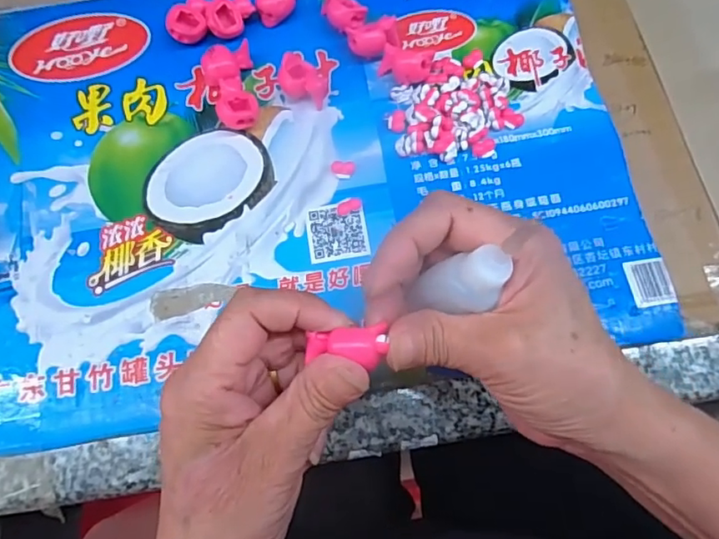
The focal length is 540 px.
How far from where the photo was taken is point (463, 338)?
0.712 feet

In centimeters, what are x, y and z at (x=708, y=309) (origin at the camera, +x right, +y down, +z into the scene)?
(19.2, 2.1, 30.7)

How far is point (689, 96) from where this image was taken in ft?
1.119

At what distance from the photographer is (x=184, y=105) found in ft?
1.127

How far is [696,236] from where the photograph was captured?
0.321 meters

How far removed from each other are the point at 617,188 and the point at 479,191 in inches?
3.20

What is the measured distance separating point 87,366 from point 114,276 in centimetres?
5.2

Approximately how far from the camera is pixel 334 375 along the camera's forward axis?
0.209 metres

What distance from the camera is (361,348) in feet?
0.720

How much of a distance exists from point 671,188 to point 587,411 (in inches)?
7.41

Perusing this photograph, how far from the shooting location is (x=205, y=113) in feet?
1.123

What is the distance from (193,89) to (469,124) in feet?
0.595

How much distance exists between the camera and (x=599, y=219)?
32.1 cm

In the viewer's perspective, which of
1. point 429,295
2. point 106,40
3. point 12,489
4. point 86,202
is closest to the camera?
point 429,295

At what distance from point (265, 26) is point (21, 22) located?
17.9cm

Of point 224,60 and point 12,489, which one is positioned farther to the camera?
point 224,60

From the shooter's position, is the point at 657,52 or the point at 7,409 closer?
the point at 7,409

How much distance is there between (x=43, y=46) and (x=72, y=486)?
0.940 ft

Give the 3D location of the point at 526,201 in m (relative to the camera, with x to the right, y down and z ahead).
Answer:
(0.100, -0.041, 0.324)

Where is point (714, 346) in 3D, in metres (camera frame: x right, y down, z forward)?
(0.197, 0.042, 0.312)

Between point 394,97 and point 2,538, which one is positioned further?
point 2,538

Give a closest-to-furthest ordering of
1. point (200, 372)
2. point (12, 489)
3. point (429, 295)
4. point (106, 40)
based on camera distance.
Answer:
point (200, 372)
point (429, 295)
point (12, 489)
point (106, 40)

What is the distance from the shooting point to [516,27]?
0.355m
